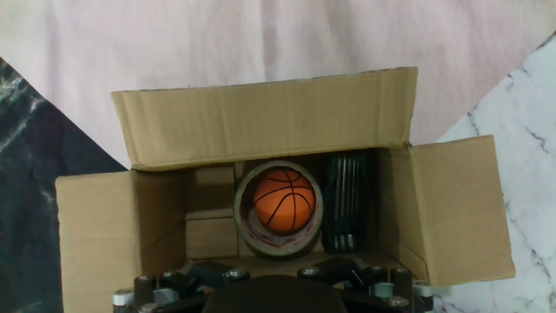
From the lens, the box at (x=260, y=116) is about 10.4 inches away.
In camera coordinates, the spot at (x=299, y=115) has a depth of 10.5 inches.
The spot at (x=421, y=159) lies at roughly 11.3 inches from the camera.
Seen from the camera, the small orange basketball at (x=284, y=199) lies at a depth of 14.3 inches.
